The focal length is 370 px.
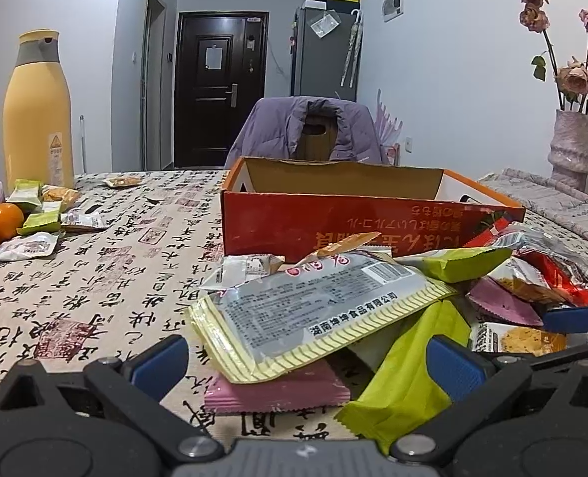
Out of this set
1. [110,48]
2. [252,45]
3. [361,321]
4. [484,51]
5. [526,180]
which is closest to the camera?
[361,321]

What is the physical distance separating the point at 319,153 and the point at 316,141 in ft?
0.146

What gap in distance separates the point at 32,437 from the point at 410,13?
2.476 meters

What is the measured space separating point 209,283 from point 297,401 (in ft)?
0.421

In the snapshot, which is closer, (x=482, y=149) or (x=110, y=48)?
(x=482, y=149)

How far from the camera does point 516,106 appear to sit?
111.4 cm

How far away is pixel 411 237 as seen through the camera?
364mm

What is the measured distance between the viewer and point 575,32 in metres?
0.750

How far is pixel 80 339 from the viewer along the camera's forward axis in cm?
22.3

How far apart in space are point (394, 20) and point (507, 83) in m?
1.370

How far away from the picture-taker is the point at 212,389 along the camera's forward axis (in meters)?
0.181

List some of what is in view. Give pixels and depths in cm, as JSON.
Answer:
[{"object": "dining table", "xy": [61, 272], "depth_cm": 31.7}, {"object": "open red cardboard box", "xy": [335, 226], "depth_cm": 35.4}, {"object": "flat silver-and-yellow foil packet", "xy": [311, 313], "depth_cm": 20.6}, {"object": "lime-green packet", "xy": [407, 377], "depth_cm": 16.2}, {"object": "pink wrapper", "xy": [271, 391], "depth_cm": 18.1}]

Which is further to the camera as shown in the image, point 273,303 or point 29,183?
point 29,183

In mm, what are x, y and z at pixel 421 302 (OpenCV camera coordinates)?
(79, 40, 222)

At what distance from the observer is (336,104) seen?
1320 mm

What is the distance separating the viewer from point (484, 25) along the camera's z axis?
48.47 inches

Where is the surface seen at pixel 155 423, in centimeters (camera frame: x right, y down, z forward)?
(-2.8, 3.7, 6.4)

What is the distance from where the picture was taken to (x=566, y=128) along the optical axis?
713 millimetres
